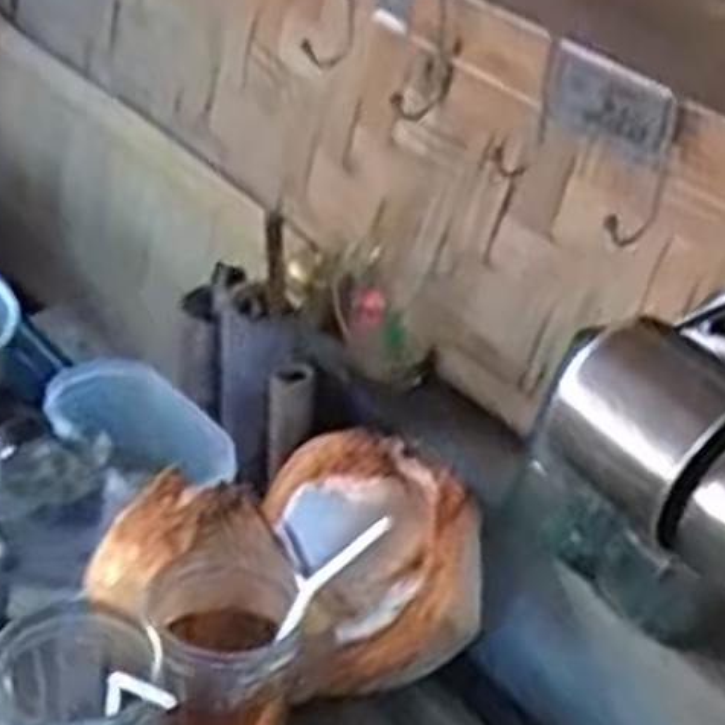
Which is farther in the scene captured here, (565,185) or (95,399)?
(95,399)

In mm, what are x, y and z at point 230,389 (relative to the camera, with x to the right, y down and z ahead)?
(-93, 20, 839)

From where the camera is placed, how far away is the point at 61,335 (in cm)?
129.1

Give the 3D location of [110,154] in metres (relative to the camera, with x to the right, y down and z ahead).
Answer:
(-0.233, -0.189, 1.115)

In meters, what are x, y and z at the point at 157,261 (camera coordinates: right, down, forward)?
(-0.202, -0.098, 1.178)

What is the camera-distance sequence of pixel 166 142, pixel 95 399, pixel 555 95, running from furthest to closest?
pixel 166 142, pixel 95 399, pixel 555 95

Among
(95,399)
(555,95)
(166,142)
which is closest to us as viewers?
(555,95)

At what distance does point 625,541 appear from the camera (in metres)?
0.659

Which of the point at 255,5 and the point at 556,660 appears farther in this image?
the point at 255,5

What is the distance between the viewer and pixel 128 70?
1.196 meters

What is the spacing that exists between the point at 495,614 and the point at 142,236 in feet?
1.921

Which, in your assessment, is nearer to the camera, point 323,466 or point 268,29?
point 323,466

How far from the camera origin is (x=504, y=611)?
0.755 m

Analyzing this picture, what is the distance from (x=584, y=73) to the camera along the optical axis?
48.9cm

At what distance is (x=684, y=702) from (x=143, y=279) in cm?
72.1

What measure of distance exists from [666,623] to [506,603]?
0.123 metres

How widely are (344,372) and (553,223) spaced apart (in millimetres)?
169

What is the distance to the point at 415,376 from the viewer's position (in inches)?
33.53

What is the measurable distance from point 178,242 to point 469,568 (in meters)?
0.567

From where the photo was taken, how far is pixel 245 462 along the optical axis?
83.4 centimetres

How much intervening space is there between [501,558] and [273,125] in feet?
1.424

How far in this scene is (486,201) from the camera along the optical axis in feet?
2.691

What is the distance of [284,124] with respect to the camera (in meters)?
0.993
